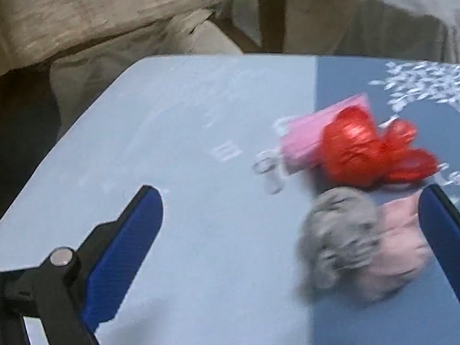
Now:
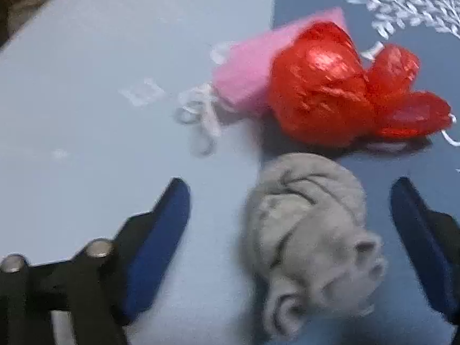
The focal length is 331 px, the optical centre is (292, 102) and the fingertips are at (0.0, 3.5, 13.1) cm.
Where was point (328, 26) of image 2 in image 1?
[355, 110]
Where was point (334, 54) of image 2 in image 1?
[360, 126]
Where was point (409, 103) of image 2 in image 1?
[407, 157]
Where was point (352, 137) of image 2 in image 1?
[372, 180]
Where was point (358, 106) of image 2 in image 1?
[375, 159]
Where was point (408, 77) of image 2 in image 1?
[406, 140]
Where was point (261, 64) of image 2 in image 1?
[314, 134]
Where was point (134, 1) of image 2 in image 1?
[204, 81]
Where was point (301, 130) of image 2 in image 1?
[340, 175]
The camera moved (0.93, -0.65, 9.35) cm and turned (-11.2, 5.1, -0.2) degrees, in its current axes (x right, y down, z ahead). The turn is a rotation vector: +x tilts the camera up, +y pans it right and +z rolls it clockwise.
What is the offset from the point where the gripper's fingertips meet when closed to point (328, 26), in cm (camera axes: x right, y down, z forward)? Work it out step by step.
Same point in image 1: (355, 110)
Lens distortion: too large to triangulate
Depth by eye ≈ 16.8 cm
Right of the camera = (x − centre x) × depth / focal length = (328 − 292) × 16.8 / 331 = 1.8 cm
Down from the camera = (y − centre y) × depth / focal length = (26 − 102) × 16.8 / 331 = -3.9 cm
Offset = (right, down, depth) − fingertips = (1.8, -3.9, 16.8) − (0.0, 3.5, 13.1) = (1.8, -7.4, 3.7) cm
Would closing now pinch that exact spot? no
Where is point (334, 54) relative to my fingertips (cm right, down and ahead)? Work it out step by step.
Same point in image 1: (360, 126)
Lens distortion: small
Without the rotation = (360, 126) rotated by (11.2, -5.1, 0.2) degrees = (330, 61)
Parallax in y = 61 − 54 = 7 px, too small to triangulate
Depth by eye ≈ 15.1 cm
Right of the camera = (x − centre x) × depth / focal length = (334 − 292) × 15.1 / 331 = 1.9 cm
Down from the camera = (y − centre y) × depth / focal length = (54 − 102) × 15.1 / 331 = -2.2 cm
Offset = (right, down, depth) − fingertips = (1.9, -2.2, 15.1) − (0.0, 3.5, 13.1) = (1.9, -5.7, 2.0) cm
Would closing now pinch that exact spot? no
